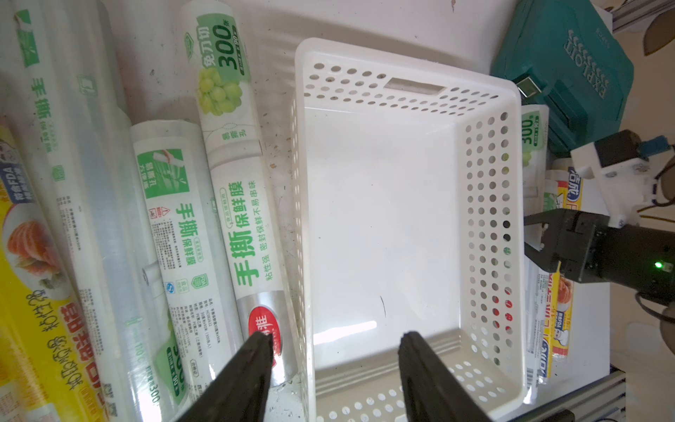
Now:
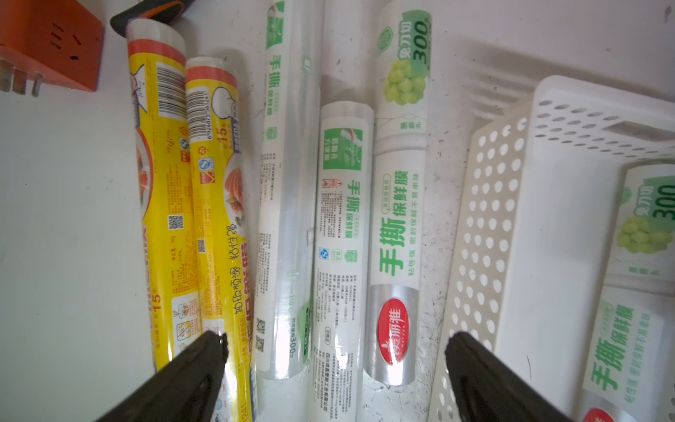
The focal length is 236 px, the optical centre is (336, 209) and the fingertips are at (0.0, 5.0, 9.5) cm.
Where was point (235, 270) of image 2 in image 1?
[57, 340]
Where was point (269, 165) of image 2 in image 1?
[66, 211]
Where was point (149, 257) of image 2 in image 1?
out of view
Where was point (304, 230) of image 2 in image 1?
[140, 269]
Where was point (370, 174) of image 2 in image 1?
[208, 190]
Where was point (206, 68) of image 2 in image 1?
out of view
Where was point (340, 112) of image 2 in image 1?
[148, 133]
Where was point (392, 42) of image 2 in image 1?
[194, 49]
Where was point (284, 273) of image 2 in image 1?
[122, 324]
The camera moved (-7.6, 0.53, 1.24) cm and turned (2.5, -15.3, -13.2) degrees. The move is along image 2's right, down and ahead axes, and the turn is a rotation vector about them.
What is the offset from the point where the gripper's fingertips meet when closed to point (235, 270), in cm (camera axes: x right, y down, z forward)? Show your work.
Same point in image 1: (57, 340)
Lens distortion: small
With the camera's turn undone = (57, 340) rotated by (-2.5, 15.3, 13.2) degrees = (154, 275)
Disparity in x = 154 - 235 = -81 px
Pixels from centre = 154 - 336 = -182 px
Depth = (focal length · move right - pixels from centre · move ahead) / disparity = (236 · (-7.6) - (-182) · 1.24) / (-81) = (-1793.6 - (-225.68)) / (-81) = -1567.92 / (-81) = 19.4 cm
Right of the camera ≈ -8.3 cm
Down from the camera ≈ 4.6 cm
Offset = (right, down, depth) - fingertips = (-8.3, 4.6, 19.4) - (0.0, 5.0, 9.5) = (-8.3, -0.4, 9.9) cm
If I closed now, would that point be between the fingertips? no
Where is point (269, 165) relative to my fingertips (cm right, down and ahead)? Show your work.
Same point in image 1: (66, 211)
Lens distortion: small
With the camera's turn undone = (66, 211) rotated by (-2.5, 15.3, 13.2) degrees = (184, 177)
Disparity in x = 184 - 269 = -85 px
Pixels from centre = 184 - 336 = -152 px
Depth = (focal length · move right - pixels from centre · move ahead) / disparity = (236 · (-7.6) - (-152) · 1.24) / (-85) = (-1793.6 - (-188.48)) / (-85) = -1605.12 / (-85) = 18.9 cm
Right of the camera ≈ -5.3 cm
Down from the camera ≈ -3.3 cm
Offset = (right, down, depth) - fingertips = (-5.3, -3.3, 18.9) - (0.0, 5.0, 9.5) = (-5.3, -8.3, 9.4) cm
If I closed now, would that point be between the fingertips? no
